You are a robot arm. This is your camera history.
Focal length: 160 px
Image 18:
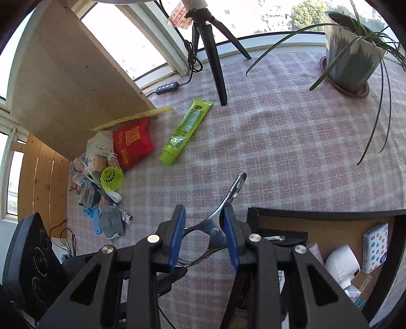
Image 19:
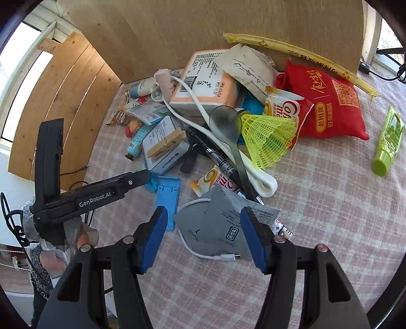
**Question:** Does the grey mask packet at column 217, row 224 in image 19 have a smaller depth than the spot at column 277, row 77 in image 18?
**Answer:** Yes

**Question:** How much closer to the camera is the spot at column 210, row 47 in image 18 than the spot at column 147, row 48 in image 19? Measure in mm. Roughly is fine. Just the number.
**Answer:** 37

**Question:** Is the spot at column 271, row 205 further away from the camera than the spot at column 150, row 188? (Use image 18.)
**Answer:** No

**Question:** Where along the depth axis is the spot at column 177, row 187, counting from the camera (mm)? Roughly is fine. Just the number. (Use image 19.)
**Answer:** 214

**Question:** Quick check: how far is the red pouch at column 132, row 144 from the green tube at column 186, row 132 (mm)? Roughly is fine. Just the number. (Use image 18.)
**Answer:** 119

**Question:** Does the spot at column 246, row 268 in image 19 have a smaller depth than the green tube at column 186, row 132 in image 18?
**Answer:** Yes

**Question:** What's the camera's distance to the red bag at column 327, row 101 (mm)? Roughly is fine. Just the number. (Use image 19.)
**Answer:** 116

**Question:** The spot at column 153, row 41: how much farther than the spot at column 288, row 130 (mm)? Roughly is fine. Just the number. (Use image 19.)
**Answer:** 64

